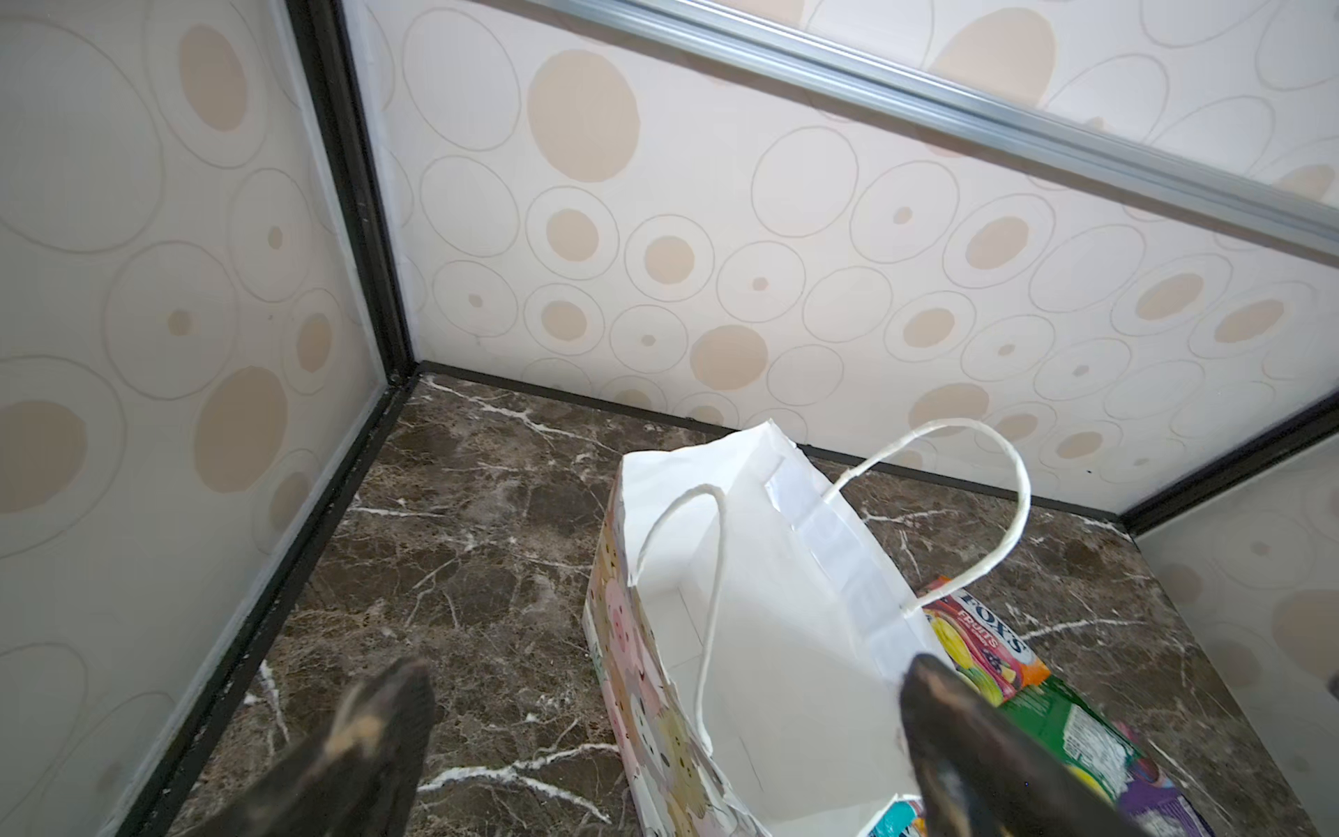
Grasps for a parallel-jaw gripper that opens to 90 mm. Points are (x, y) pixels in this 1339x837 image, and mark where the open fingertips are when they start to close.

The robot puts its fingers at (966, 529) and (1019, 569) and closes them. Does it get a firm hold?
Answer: Yes

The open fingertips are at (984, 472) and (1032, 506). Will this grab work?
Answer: No

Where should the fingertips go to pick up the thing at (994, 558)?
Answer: [[964, 534], [1010, 587]]

